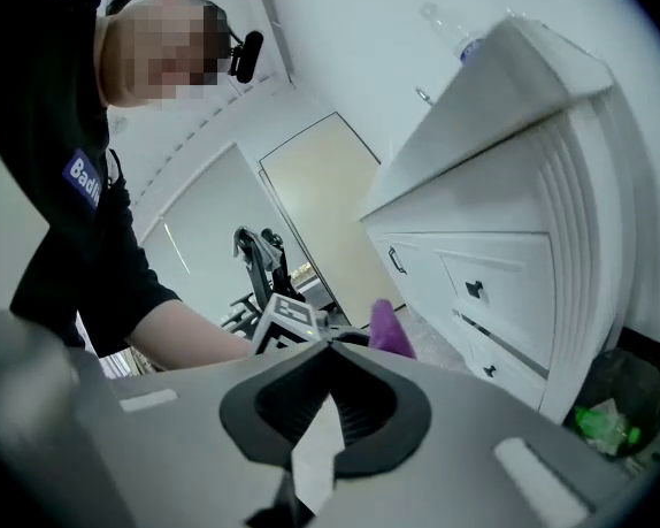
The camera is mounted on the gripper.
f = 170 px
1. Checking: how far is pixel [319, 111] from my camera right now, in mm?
Roughly 1668 millimetres.
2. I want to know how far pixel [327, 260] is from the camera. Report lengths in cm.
Roughly 141.4 centimetres.
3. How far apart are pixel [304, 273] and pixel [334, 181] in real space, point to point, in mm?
Roughly 1266 millimetres.
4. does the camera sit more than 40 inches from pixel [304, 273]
Yes.
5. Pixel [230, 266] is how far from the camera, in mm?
Roughly 2259 millimetres.
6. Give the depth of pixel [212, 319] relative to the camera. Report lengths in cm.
Roughly 244.0 centimetres.
